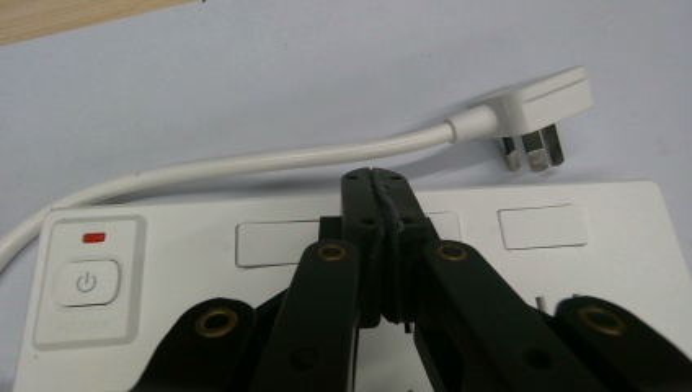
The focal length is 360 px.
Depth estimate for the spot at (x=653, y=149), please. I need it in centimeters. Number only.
16.0
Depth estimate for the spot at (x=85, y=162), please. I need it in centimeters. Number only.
14.5
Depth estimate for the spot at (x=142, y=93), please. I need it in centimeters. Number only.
15.5
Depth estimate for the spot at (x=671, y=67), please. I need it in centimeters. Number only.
17.4
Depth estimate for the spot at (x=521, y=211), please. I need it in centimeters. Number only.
12.2
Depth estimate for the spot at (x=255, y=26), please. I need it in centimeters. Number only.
16.8
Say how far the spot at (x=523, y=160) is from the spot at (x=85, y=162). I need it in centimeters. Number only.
18.4
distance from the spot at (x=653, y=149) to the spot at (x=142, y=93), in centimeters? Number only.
23.1
